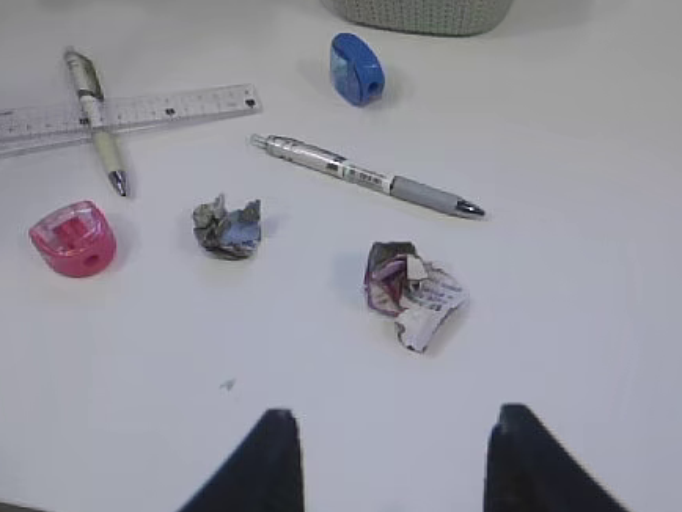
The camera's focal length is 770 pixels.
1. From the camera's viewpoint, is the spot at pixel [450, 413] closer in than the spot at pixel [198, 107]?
Yep
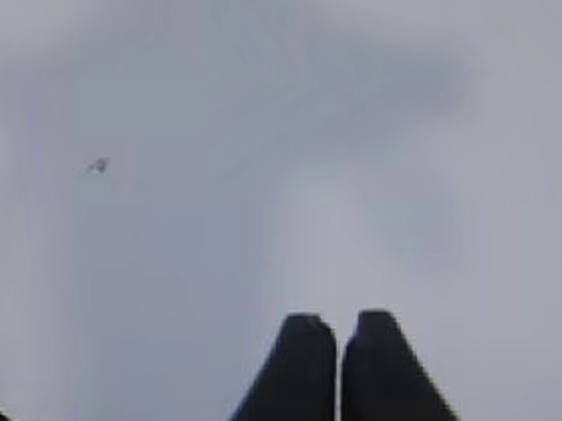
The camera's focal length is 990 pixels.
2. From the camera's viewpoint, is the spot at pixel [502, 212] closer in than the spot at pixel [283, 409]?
Nope
